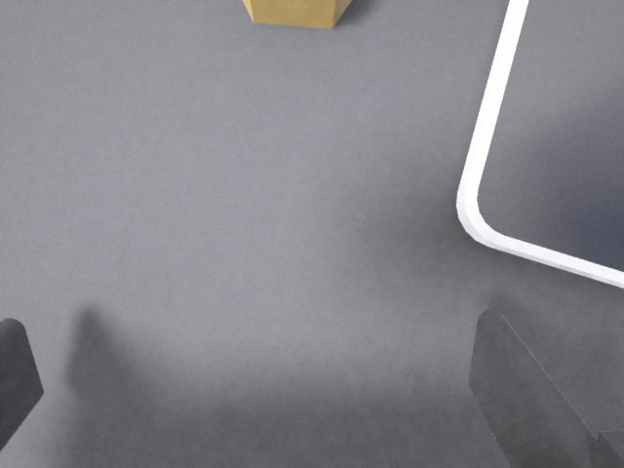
Operator: Give the depth of the point at (387, 253) relative to the camera. (in mm) Roughly is fine. Just the number.
Robot: 102
Operator: How far back from the lens is the point at (426, 302), in mm? Roughly is fine. Just the number.
Robot: 101
Operator: How far away from the viewer does the point at (245, 312) sit, in mm? Roughly is fine. Just the number.
Robot: 99
Operator: Quick one: depth of the point at (394, 338), in mm? Roughly is fine. Just the number.
Robot: 100
Operator: How far are the point at (431, 129) and the point at (387, 253) from each other, in mm? Roughly is fine. Just the number.
Robot: 31
Operator: Let me know the depth of the point at (352, 238). (in mm) Roughly is fine. Just the number.
Robot: 102
